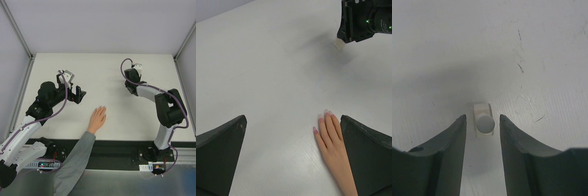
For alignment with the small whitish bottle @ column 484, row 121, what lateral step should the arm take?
Right 0.1cm
